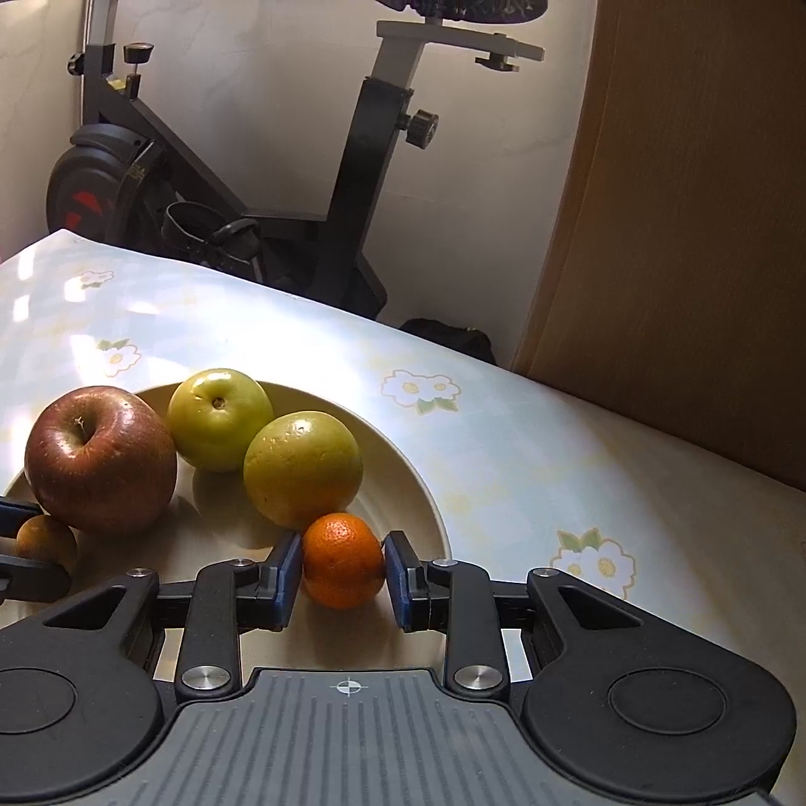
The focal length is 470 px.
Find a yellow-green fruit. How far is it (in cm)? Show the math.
Location: (303, 469)
Endpoints: (248, 497), (356, 440)
Size in the image = sqrt((356 - 248)^2 + (497 - 440)^2) = 122 px
Real size: about 4.7 cm
Distance from the camera = focal length * real size / size in the image = 470 * 4.7 / 122 = 18.1 cm
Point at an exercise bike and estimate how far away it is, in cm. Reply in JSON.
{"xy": [290, 232], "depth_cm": 68.8}
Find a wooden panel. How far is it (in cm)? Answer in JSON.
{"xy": [706, 217], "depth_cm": 17.7}
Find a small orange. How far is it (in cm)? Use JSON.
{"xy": [343, 562], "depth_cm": 13.2}
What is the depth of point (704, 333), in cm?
22.0
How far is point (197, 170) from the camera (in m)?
0.673
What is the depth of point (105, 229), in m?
0.817
